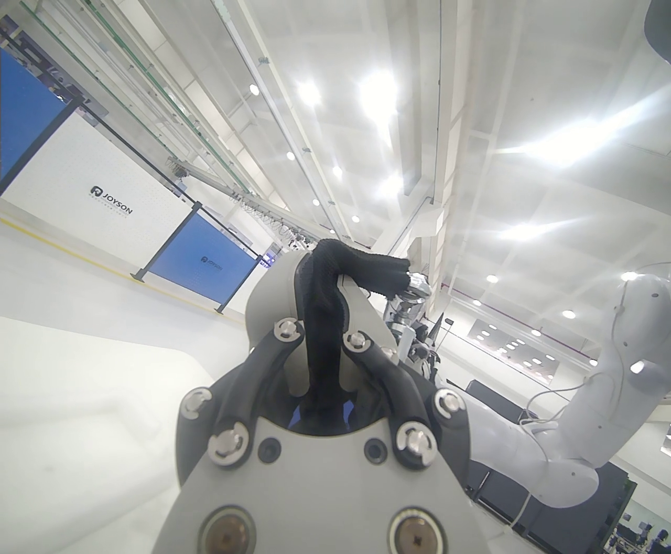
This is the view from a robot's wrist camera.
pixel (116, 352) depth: 512 millimetres
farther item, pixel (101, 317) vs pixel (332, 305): pixel (101, 317)
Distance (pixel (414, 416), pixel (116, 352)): 660 millimetres
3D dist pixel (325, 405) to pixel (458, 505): 60 millimetres
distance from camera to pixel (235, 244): 3605 millimetres
